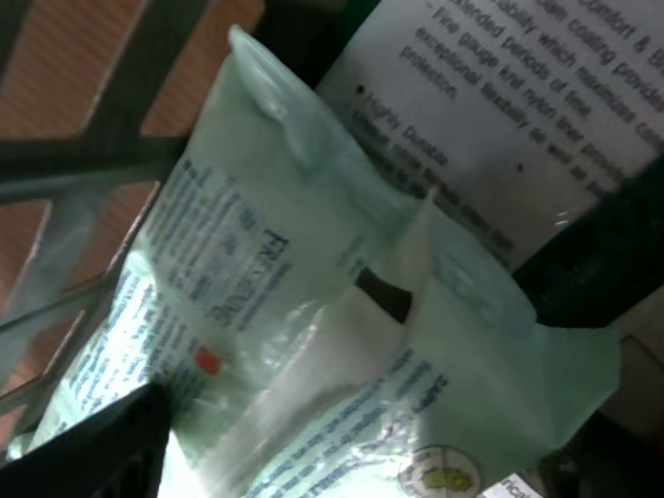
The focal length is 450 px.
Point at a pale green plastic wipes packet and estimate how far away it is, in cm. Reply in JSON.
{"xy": [346, 401], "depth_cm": 6.7}
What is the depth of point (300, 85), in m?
0.068
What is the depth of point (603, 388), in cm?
7.2
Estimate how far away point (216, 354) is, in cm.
7.6
